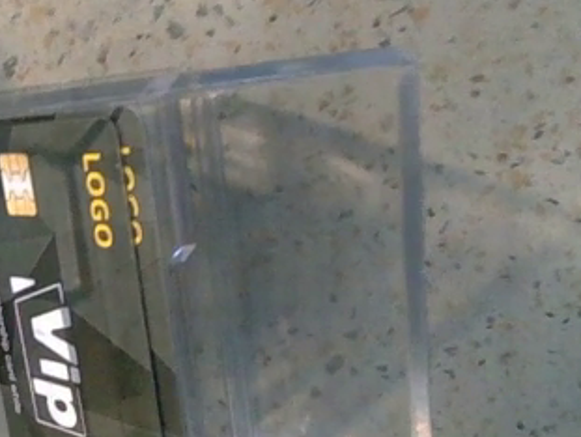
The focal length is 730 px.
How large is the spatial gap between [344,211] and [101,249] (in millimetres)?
69

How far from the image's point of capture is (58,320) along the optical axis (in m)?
0.12

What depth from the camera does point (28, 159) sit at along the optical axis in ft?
0.38

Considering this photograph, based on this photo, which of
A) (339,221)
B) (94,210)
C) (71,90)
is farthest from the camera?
(339,221)

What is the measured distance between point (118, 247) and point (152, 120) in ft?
0.07

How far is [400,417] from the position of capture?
182mm

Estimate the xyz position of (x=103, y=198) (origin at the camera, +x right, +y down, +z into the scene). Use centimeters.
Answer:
(-2.9, -0.3, 11.2)

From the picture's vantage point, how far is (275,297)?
16.9 centimetres

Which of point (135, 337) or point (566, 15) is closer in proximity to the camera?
point (135, 337)

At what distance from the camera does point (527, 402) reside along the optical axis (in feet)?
0.62

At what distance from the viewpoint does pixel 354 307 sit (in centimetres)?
17.4

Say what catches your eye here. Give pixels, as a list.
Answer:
- clear plastic box [324,266]

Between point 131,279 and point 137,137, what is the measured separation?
23 millimetres

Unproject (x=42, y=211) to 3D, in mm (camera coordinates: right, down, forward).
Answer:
(-41, -1, 117)

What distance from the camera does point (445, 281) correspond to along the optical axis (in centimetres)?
17.8

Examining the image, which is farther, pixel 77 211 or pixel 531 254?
pixel 531 254

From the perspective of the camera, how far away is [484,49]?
0.17 meters

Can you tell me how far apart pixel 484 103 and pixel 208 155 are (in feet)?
0.21
